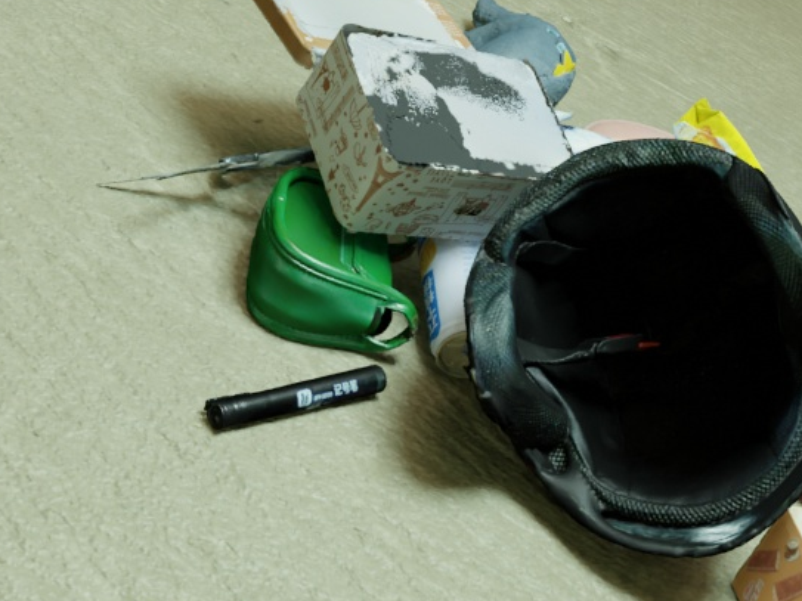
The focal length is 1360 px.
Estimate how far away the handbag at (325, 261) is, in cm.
95.5
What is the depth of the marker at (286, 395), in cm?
85.6
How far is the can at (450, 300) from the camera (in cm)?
99.6
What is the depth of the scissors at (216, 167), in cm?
97.8
